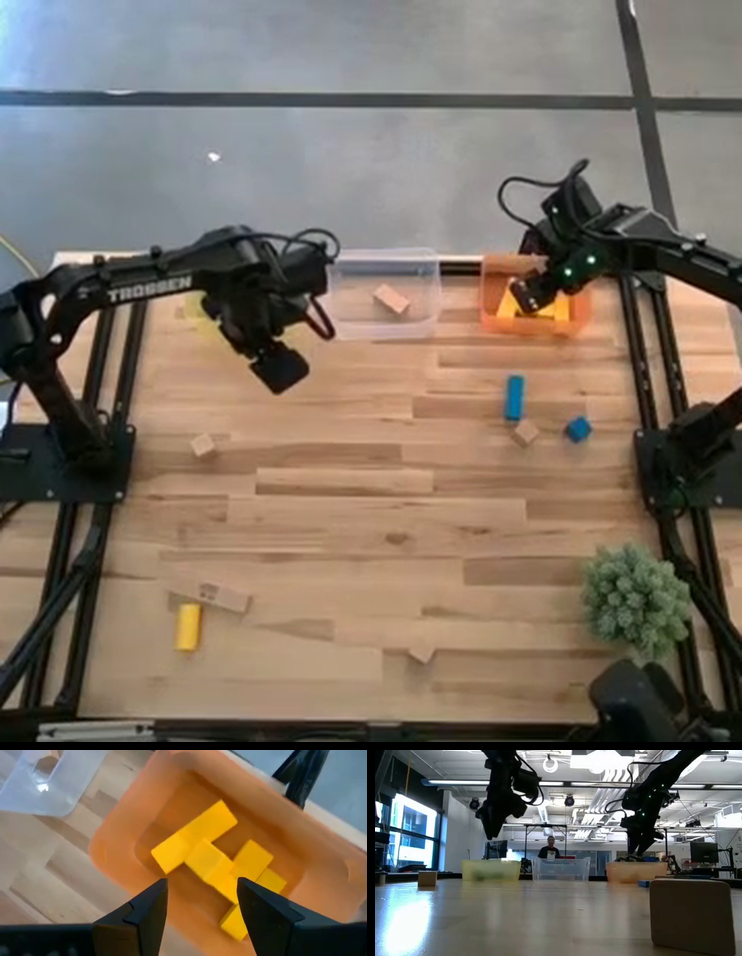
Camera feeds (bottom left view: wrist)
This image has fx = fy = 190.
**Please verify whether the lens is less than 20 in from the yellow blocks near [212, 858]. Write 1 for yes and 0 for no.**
1

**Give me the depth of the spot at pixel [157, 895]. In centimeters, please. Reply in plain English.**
The spot at pixel [157, 895] appears at a camera distance of 8.3 cm.

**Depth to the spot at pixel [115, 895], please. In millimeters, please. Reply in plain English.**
From the viewpoint of this photo, the spot at pixel [115, 895] is 214 mm away.

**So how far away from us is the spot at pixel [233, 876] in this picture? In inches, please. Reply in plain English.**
The spot at pixel [233, 876] is at a depth of 7.6 in.

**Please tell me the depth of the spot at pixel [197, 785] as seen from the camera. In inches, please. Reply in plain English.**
In camera coordinates, the spot at pixel [197, 785] has a depth of 8.1 in.

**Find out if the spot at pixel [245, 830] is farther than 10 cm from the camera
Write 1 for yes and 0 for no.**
1

